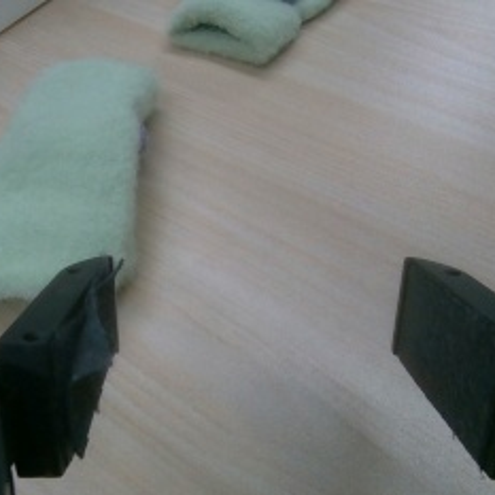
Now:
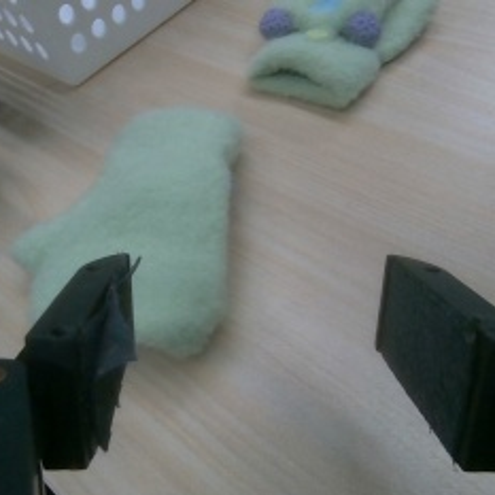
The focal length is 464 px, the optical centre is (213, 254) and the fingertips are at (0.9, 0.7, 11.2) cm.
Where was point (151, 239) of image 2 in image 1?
[53, 191]
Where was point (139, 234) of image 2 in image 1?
[40, 187]
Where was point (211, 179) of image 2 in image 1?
[119, 129]
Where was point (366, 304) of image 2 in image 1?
[288, 262]
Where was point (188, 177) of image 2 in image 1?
[94, 127]
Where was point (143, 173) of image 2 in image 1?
[46, 124]
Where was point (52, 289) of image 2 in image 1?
out of view
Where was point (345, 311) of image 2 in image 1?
[264, 267]
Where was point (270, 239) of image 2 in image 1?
[185, 194]
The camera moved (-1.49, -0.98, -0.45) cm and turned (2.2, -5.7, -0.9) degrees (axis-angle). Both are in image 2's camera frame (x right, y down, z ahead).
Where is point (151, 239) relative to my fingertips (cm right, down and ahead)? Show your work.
Match in image 1: (53, 191)
Lens distortion: small
Without the rotation = (53, 191) rotated by (-2.2, 5.7, 0.9) degrees = (105, 209)
Disparity in x = 105 - 151 = -46 px
Pixels from centre = 105 - 213 = -108 px
Depth = (focal length * move right - pixels from centre * move ahead) / disparity = (464 * (-1.49) - (-108) * (-0.45)) / (-46) = (-691.36 - 48.6) / (-46) = -739.96 / (-46) = 16.1 cm
Right of the camera = (x - centre x) * depth / focal length = (151 - 213) * 16.1 / 464 = -2.2 cm
Down from the camera = (y - centre y) * depth / focal length = (239 - 254) * 16.1 / 464 = -0.5 cm
From the fingertips = (right, down, depth) - fingertips = (-2.2, -0.5, 16.1) - (0.9, 0.7, 11.2) = (-3.1, -1.2, 4.9) cm
Between the fingers? no
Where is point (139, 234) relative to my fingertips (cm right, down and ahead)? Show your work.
Match in image 1: (40, 187)
Lens distortion: small
Without the rotation = (40, 187) rotated by (-2.2, 5.7, 0.9) degrees = (92, 205)
Disparity in x = 92 - 139 = -47 px
Pixels from centre = 92 - 213 = -121 px
Depth = (focal length * move right - pixels from centre * move ahead) / disparity = (464 * (-1.49) - (-121) * (-0.45)) / (-47) = (-691.36 - 54.45) / (-47) = -745.81 / (-47) = 15.9 cm
Right of the camera = (x - centre x) * depth / focal length = (139 - 213) * 15.9 / 464 = -2.5 cm
Down from the camera = (y - centre y) * depth / focal length = (234 - 254) * 15.9 / 464 = -0.7 cm
From the fingertips = (right, down, depth) - fingertips = (-2.5, -0.7, 15.9) - (0.9, 0.7, 11.2) = (-3.4, -1.4, 4.7) cm
Between the fingers? no
